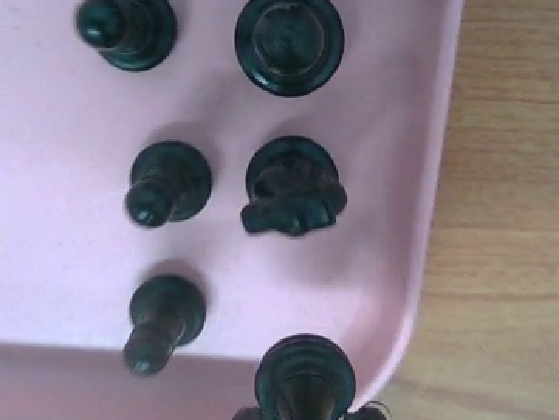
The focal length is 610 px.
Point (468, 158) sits 4.7 in from the camera.
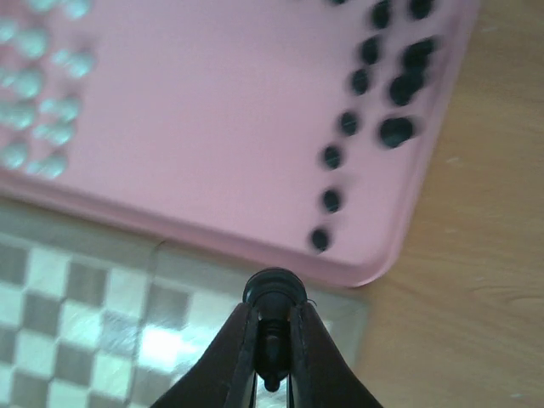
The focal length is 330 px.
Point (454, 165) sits 8.7 in from the camera.
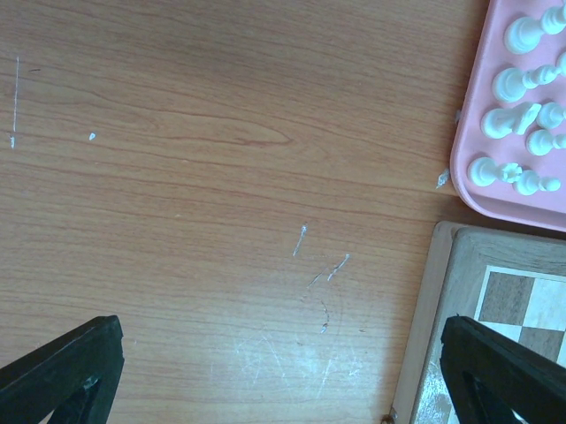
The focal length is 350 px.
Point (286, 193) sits 8.0 in from the camera.
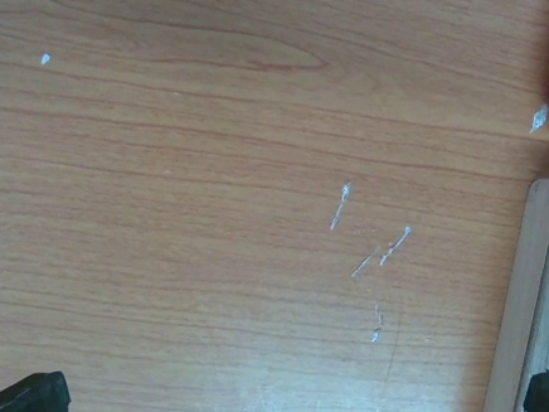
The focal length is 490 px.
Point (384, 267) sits 8.4 in from the camera.
